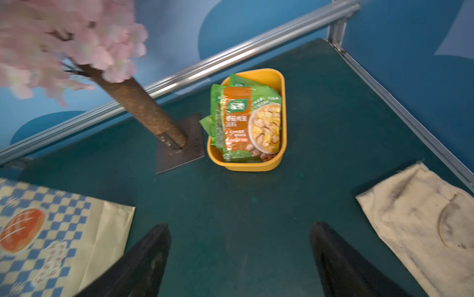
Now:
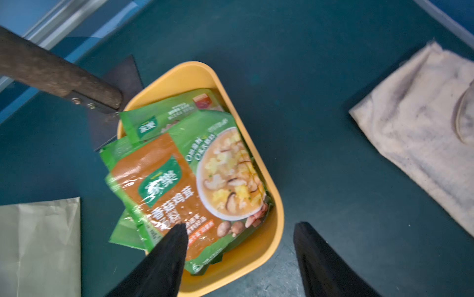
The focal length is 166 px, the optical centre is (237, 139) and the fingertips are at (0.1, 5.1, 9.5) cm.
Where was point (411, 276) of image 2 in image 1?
out of view
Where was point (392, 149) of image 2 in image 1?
[388, 235]
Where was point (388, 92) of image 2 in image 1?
[387, 190]
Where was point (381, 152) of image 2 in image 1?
[379, 235]
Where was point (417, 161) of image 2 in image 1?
[408, 251]
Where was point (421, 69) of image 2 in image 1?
[412, 180]
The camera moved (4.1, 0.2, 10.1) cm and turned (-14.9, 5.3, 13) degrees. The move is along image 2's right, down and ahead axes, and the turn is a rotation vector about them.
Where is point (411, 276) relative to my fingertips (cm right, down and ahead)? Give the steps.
In image 1: out of view, so can't triangulate
Estimated depth ≈ 17.5 cm
Right of the camera ≈ 18.4 cm
Down from the camera ≈ 13.5 cm
Offset = (right, down, depth) − fingertips = (18.4, 13.5, 17.5) − (0.1, 5.1, 9.5) = (18.3, 8.4, 8.0) cm
Would closing now pinch that exact spot? no
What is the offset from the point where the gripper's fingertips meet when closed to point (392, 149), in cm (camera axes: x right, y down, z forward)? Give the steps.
In image 1: (388, 235)
Lens distortion: small
Without the rotation = (388, 235) rotated by (14.9, -5.3, -13) degrees = (362, 151)
Shift in x = 362 − 392 = -30 px
Pixels from centre = 362 − 237 = 125 px
Depth = (focal length × move right − pixels from centre × move ahead) / shift = (166 × 4.1 − 125 × 10.1) / (-30) = (680.6 − 1262.5) / (-30) = -581.9 / (-30) = 19.4 cm
Right of the camera = (x − centre x) × depth / focal length = (392 − 237) × 19.4 / 166 = 18.1 cm
Down from the camera = (y − centre y) × depth / focal length = (149 − 139) × 19.4 / 166 = 1.2 cm
Offset = (right, down, depth) − fingertips = (18.1, 1.2, 19.4) − (0.1, 5.1, 9.5) = (18.0, -3.9, 9.9) cm
Would closing now pinch that exact spot? no
